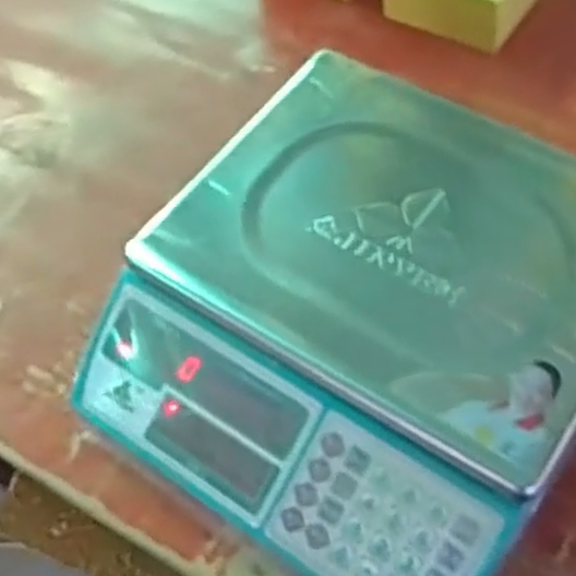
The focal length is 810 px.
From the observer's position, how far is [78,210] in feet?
2.311

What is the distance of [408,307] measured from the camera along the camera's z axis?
1.603 feet

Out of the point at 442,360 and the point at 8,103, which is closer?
the point at 442,360

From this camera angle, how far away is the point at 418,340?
1.557 feet

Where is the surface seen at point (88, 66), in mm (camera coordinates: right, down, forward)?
(-187, -210, 792)

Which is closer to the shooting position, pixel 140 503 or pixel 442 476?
pixel 442 476

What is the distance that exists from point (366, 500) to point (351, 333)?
9.8cm

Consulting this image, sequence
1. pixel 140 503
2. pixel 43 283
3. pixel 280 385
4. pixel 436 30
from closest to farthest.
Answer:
pixel 280 385, pixel 140 503, pixel 43 283, pixel 436 30

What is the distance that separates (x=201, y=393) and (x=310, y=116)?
0.206 metres

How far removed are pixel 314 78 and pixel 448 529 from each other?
332 millimetres

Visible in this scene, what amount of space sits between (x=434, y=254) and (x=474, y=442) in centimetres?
12.8

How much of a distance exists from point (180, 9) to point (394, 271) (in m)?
0.453

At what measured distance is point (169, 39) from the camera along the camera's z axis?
2.610ft

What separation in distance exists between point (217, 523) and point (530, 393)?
21.2 centimetres

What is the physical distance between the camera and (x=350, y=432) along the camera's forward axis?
18.65 inches

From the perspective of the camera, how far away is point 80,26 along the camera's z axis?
826 mm

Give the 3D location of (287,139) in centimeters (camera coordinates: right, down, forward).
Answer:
(0.0, -10.1, 55.9)

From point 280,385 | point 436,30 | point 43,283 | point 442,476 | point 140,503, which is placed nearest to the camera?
point 442,476

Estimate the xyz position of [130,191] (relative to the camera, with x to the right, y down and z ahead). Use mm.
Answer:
(-133, -82, 709)

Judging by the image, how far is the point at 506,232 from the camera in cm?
50.3

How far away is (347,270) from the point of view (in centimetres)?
51.0

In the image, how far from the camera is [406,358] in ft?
1.540
